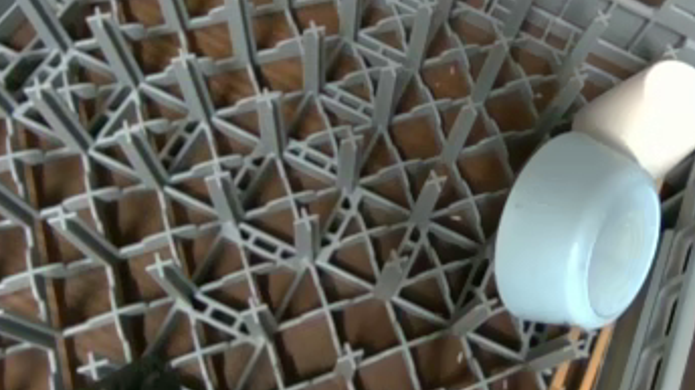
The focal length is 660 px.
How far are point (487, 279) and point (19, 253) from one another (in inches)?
11.40

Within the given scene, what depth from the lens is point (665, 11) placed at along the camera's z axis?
1.449 ft

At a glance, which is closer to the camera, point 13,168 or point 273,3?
point 13,168

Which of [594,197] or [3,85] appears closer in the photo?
[594,197]

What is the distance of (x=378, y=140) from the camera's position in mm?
470

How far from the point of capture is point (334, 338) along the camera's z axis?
42.1 centimetres

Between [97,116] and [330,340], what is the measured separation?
0.704 ft

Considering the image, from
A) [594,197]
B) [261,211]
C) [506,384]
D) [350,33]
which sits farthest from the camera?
[350,33]

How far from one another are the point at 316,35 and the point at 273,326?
0.642 feet

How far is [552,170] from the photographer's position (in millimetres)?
349

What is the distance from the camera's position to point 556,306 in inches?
13.75

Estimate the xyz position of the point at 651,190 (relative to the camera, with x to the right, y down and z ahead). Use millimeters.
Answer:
(174, -2, 353)

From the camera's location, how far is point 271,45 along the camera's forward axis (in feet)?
1.636

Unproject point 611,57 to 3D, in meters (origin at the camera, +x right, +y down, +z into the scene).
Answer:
(0.212, -0.111, 0.498)

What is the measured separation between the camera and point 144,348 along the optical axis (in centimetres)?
42.3

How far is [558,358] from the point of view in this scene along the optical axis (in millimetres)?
406

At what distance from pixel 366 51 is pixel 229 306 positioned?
204mm

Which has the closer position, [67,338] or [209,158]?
[67,338]

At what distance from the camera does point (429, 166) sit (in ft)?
1.511

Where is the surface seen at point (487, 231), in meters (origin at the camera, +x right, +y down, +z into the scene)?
(0.097, 0.025, 0.444)

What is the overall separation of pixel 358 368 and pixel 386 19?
25.6 centimetres

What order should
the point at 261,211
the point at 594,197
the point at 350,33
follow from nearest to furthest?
1. the point at 594,197
2. the point at 261,211
3. the point at 350,33

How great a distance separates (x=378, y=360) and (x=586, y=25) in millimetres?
303
